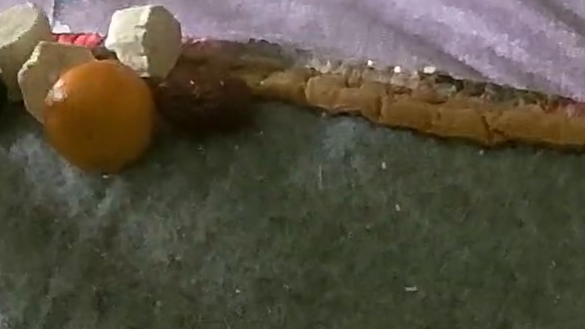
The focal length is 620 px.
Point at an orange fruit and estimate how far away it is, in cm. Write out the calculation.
Location: (101, 106)
Endpoints: (98, 60), (98, 172)
Apparent span = 172 - 60 = 112 px
Real span ≈ 3.3 cm
Depth = focal length * real span / apparent span = 620 * 3.3 / 112 = 18.3 cm
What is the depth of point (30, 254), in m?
0.178
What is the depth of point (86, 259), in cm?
17.2
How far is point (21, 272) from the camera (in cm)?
17.5
